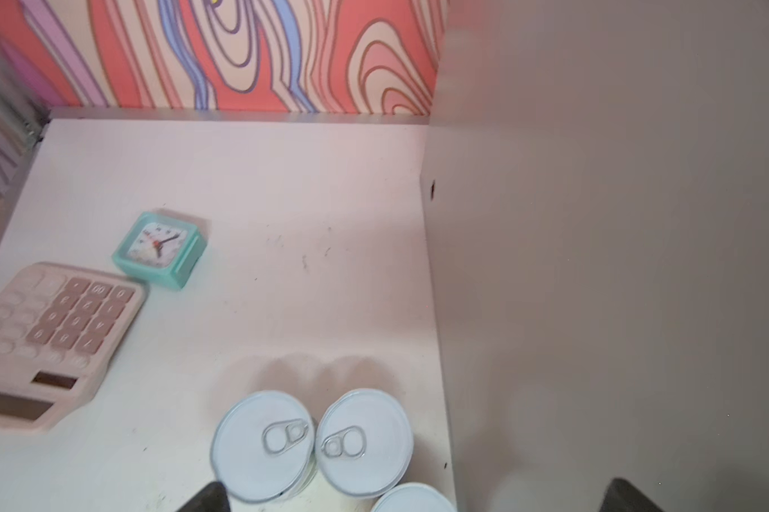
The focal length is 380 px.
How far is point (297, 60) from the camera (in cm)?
48.3
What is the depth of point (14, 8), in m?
0.404
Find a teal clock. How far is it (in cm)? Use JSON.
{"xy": [164, 244], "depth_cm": 38.4}
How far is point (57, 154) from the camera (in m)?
0.446
